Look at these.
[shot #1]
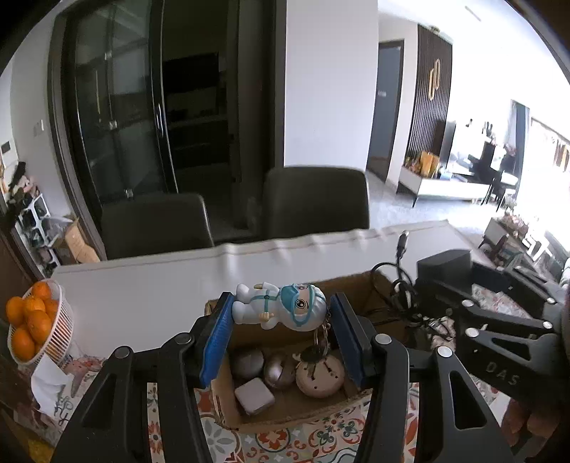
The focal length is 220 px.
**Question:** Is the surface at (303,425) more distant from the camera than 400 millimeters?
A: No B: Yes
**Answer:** A: No

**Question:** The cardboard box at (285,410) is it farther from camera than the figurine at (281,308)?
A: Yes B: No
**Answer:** A: Yes

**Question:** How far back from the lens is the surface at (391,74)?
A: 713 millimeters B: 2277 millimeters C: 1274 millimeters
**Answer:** B: 2277 millimeters

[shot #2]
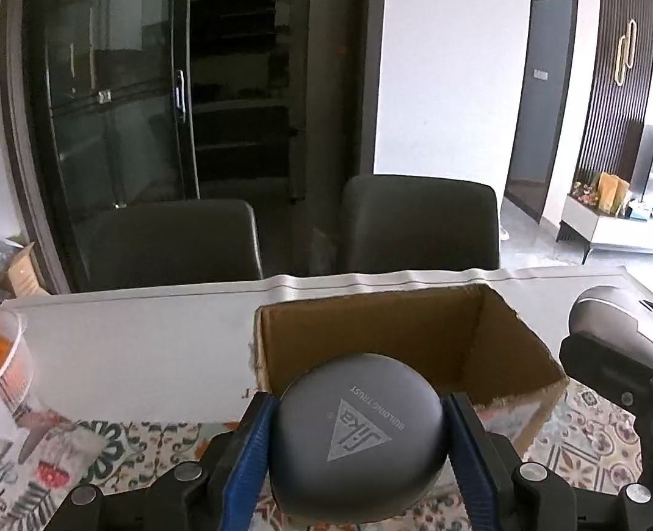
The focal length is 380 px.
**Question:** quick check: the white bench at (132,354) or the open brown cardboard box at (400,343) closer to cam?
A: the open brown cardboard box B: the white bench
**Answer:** A: the open brown cardboard box

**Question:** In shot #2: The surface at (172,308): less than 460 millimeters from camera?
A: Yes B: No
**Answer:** B: No

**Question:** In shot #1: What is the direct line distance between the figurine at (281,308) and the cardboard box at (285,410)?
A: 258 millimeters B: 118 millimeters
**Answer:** A: 258 millimeters

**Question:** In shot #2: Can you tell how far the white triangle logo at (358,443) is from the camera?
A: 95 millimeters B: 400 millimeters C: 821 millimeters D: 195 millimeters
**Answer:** A: 95 millimeters

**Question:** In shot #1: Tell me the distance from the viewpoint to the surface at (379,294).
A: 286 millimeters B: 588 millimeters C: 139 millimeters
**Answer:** A: 286 millimeters

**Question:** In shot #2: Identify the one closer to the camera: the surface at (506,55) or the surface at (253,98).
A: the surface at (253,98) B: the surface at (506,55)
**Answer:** B: the surface at (506,55)

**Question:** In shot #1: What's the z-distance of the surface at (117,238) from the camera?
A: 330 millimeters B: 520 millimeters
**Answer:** B: 520 millimeters

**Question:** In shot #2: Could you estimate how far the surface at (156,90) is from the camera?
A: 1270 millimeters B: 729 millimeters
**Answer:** A: 1270 millimeters

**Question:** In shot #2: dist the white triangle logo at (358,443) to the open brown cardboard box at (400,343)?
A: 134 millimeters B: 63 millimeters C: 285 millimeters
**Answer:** C: 285 millimeters

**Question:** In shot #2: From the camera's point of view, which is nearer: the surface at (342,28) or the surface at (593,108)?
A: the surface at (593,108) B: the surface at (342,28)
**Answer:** B: the surface at (342,28)

